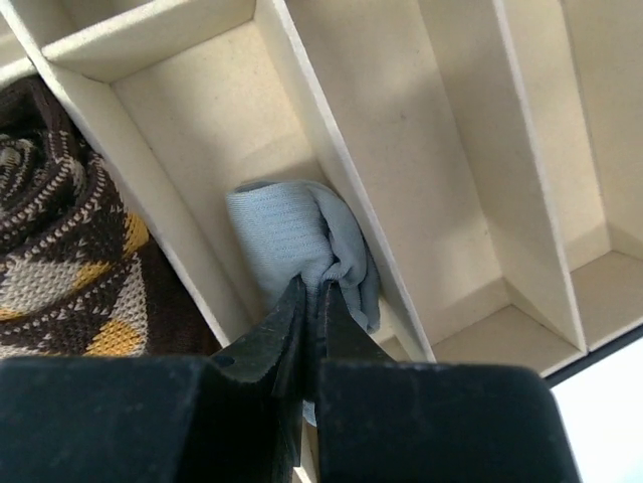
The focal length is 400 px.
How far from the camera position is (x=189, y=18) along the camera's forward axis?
0.106 metres

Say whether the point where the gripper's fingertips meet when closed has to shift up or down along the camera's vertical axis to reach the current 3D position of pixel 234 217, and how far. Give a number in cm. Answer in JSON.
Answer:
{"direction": "up", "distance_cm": 2.6}

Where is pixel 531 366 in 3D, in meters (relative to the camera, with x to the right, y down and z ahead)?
(0.080, 0.050, 0.155)

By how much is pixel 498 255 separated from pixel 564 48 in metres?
0.090

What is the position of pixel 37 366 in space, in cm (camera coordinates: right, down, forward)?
(-2.5, 1.1, 3.4)

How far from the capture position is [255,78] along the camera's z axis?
5.55 inches

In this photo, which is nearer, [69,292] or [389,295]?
[69,292]

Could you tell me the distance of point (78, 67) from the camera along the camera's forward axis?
0.103 metres

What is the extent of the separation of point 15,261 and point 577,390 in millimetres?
246

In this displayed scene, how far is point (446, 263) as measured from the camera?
7.03 inches

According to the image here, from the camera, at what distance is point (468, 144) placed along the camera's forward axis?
0.160 meters

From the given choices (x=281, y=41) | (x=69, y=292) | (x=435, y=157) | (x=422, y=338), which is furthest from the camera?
(x=435, y=157)

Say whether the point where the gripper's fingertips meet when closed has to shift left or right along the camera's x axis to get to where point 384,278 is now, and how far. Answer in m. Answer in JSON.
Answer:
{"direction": "right", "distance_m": 0.025}

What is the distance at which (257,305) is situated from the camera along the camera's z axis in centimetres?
16.5

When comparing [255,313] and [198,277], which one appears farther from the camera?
[255,313]

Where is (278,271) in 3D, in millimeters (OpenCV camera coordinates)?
(-18, 11, 142)

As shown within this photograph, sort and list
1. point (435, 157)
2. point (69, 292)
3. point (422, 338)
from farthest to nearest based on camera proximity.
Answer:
point (435, 157)
point (422, 338)
point (69, 292)

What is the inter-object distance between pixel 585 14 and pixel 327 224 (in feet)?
0.424

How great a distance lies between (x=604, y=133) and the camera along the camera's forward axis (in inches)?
6.63

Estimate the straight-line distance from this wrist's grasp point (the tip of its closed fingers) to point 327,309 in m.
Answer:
0.041

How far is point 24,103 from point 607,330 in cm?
20.6

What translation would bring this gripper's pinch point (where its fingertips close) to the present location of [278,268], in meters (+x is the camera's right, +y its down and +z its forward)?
(-0.013, -0.008, -0.008)

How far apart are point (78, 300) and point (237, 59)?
0.311ft

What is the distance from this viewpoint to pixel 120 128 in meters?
0.118

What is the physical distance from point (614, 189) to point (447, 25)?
111 millimetres

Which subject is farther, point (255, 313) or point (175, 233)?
point (255, 313)

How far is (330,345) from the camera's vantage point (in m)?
0.084
